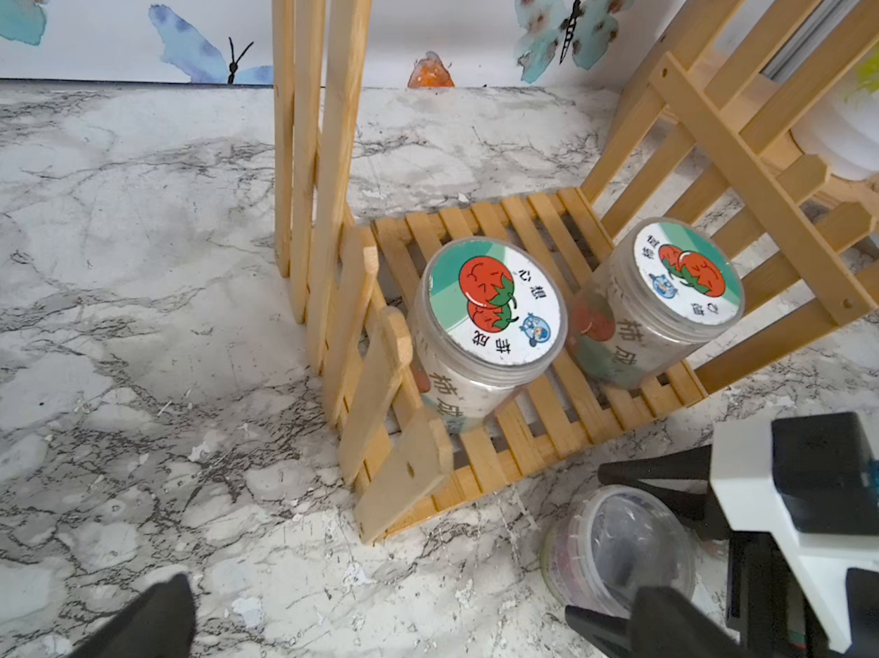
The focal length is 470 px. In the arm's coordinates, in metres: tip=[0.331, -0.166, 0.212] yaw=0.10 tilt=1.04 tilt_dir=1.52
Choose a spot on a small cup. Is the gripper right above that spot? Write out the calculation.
Small cup: pixel (616, 547)
Where the gripper would land: (324, 633)
Offset right in the picture ≈ 0.148 m
Offset up in the picture ≈ 0.037 m
Picture right, in the arm's axes = (cos(yaw), sin(yaw)) = (cos(0.10), sin(0.10)) = (0.995, 0.100)
Picture up, in the arm's axes = (-sin(yaw), cos(yaw)) = (-0.100, 0.995)
Move = offset right × picture right + offset up × picture up = 0.148 × (0.995, 0.100) + 0.037 × (-0.100, 0.995) = (0.144, 0.052) m
Target = tip + move = (0.331, -0.166) + (0.144, 0.052) = (0.475, -0.114) m
Length of the move = √(0.144² + 0.052²) = 0.153 m
Lined up (within 0.02 m)? 0.153 ≥ 0.02, so no
